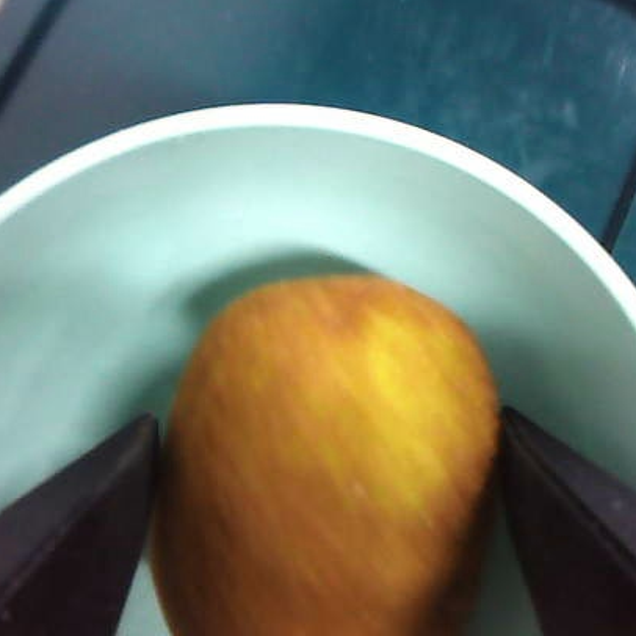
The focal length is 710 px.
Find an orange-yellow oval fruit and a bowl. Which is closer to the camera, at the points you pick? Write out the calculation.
Orange-yellow oval fruit: pixel (326, 456), depth ≈ 10.0 cm
Bowl: pixel (7, 339), depth ≈ 12.3 cm
Depths: 10.0 < 12.3
Closer to the camera: orange-yellow oval fruit
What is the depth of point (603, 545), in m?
0.083
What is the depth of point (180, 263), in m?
0.140
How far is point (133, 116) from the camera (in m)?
0.170
